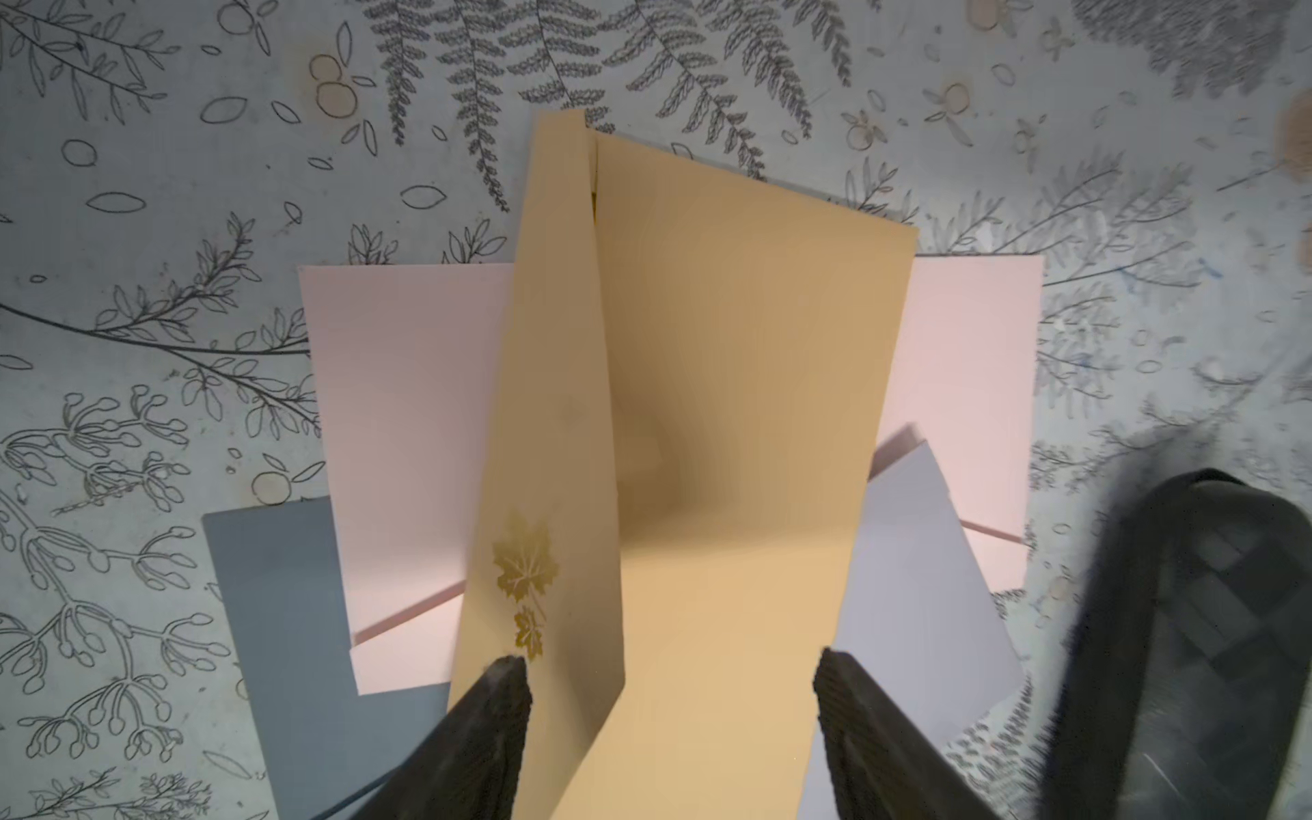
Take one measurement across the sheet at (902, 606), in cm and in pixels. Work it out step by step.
True size ~ 5.5 cm
Edges: (836, 633), (981, 574)
Size in pixels = sqrt((981 - 836)**2 + (633 - 574)**2) = 157 px
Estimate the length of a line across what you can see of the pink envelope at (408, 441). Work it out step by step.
True size ~ 11.0 cm
Edges: (406, 266), (411, 686)
Size in pixels = sqrt((411 - 406)**2 + (686 - 266)**2) = 420 px
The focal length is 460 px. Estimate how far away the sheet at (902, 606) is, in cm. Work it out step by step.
Distance = focal length * true size / size in pixels = 460 * 5.5 / 157 = 16.1 cm
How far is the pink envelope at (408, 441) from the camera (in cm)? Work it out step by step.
Distance = focal length * true size / size in pixels = 460 * 11.0 / 420 = 12.0 cm
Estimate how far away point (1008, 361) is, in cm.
15.3
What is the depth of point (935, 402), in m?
0.150
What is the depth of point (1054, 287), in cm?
15.4
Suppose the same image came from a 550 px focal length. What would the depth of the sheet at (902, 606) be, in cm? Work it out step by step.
Distance = focal length * true size / size in pixels = 550 * 5.5 / 157 = 19.3 cm
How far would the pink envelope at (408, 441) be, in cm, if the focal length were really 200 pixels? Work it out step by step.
Distance = focal length * true size / size in pixels = 200 * 11.0 / 420 = 5.2 cm
